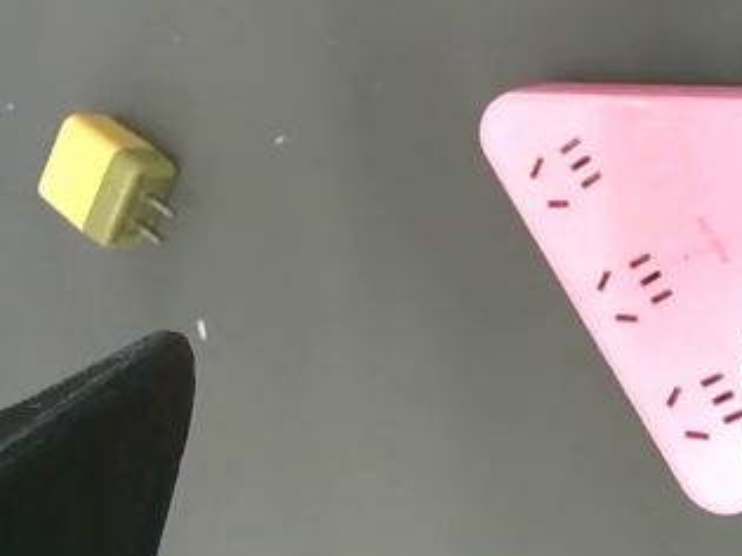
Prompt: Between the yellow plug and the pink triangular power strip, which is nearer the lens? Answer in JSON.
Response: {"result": "pink triangular power strip"}

